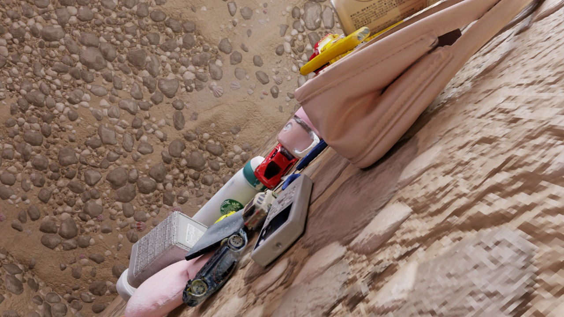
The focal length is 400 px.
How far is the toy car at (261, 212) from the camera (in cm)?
55.3
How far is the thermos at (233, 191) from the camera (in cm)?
80.4
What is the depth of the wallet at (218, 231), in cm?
59.0
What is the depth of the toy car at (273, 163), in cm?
73.3
